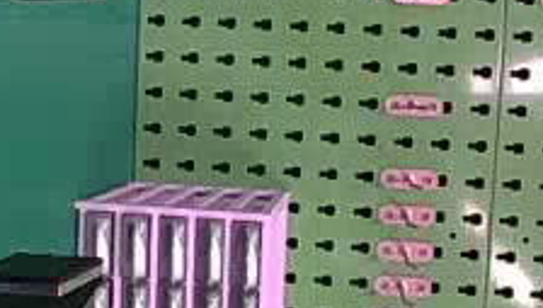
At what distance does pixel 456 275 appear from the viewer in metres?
0.70

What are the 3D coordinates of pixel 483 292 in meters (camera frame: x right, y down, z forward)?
(0.291, 0.189, 0.697)

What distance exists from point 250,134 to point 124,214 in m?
0.21

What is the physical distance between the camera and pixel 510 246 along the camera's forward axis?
2.246ft

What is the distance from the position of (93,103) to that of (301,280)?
1.177 feet

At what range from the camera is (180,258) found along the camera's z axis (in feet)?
1.95

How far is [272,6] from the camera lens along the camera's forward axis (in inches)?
27.61

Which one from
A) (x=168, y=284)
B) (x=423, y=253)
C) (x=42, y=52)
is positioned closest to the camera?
(x=42, y=52)

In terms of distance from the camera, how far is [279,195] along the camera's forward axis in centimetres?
69.9

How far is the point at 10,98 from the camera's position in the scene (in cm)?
50.2

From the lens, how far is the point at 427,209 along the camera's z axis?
69.8cm

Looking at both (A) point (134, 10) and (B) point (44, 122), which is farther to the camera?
(A) point (134, 10)

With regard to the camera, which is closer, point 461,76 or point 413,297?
point 461,76

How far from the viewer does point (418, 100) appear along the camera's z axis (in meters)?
0.68

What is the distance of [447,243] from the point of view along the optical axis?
0.70 m

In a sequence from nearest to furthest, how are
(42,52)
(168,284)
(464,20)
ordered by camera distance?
(42,52), (168,284), (464,20)

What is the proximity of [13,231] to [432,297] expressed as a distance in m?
0.51

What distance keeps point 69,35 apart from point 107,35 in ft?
0.27

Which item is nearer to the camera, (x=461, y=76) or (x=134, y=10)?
(x=461, y=76)

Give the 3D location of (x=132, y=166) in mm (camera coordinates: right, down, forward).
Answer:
(-191, 16, 754)

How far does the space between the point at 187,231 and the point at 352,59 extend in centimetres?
30.7

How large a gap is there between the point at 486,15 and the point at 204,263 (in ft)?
1.54

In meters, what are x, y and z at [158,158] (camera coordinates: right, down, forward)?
(-0.154, 0.006, 0.753)
